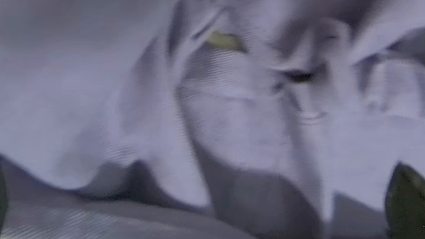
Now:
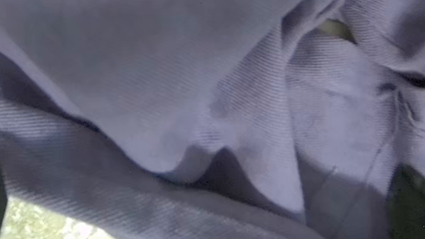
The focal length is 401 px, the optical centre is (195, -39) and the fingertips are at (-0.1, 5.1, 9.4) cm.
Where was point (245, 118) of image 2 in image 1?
[146, 131]
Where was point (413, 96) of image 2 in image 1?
[295, 90]
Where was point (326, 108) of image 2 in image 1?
[227, 113]
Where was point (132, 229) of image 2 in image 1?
out of view
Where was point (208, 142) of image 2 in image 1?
[121, 157]
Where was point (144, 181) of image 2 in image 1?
[58, 198]
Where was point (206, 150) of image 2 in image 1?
[120, 164]
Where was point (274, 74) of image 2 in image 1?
[162, 90]
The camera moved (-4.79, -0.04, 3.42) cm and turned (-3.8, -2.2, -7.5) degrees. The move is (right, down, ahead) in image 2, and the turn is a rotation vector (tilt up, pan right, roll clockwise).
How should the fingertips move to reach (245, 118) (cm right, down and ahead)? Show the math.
Match in image 1: (146, 131)
Lens distortion: small
Corrected for the turn = (146, 131) rotated by (3.8, 2.2, 7.5) degrees = (143, 93)
Disparity in x = 143 - 245 = -102 px
Pixels from centre = 143 - 195 = -52 px
Depth = (focal length * move right - pixels from centre * move ahead) / disparity = (401 * (-4.79) - (-52) * 3.42) / (-102) = (-1920.79 - (-177.84)) / (-102) = -1742.95 / (-102) = 17.1 cm
Right of the camera ~ 2.1 cm
Down from the camera ~ 6.3 cm
Offset = (right, down, depth) - fingertips = (2.1, 6.3, 17.1) - (-0.1, 5.1, 9.4) = (2.2, 1.2, 7.7) cm
Would the fingertips close on that exact spot? no
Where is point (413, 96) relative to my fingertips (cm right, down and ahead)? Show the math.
Match in image 1: (295, 90)
Lens distortion: small
Corrected for the turn = (295, 90) rotated by (3.8, 2.2, 7.5) degrees = (293, 75)
Disparity in x = 293 - 413 = -120 px
Pixels from centre = 293 - 195 = 98 px
Depth = (focal length * move right - pixels from centre * move ahead) / disparity = (401 * (-4.79) - 98 * 3.42) / (-120) = (-1920.79 - 335.16) / (-120) = -2255.95 / (-120) = 18.8 cm
Right of the camera ~ 10.3 cm
Down from the camera ~ 5.9 cm
Offset = (right, down, depth) - fingertips = (10.3, 5.9, 18.8) - (-0.1, 5.1, 9.4) = (10.4, 0.8, 9.4) cm
Would the fingertips close on that exact spot? no
